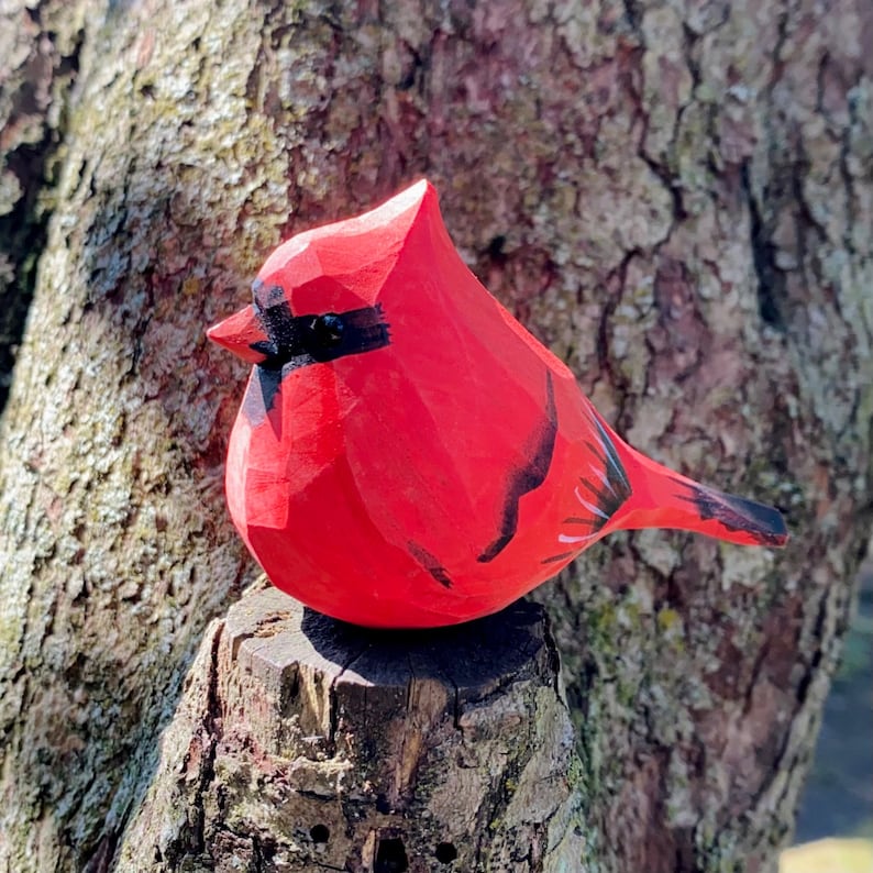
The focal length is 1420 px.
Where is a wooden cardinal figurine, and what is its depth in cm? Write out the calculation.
Pixel: (424, 437)
Edge pixels: (222, 322), (781, 542)
Size in pixels = √((781 − 222)² + (542 − 322)²) = 601 px
True size ≈ 10.6 cm
Distance = focal length × true size ÷ size in pixels = 1420 × 10.6 ÷ 601 = 25.0 cm
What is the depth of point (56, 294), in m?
0.341
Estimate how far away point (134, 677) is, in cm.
30.7
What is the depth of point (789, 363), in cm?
35.7
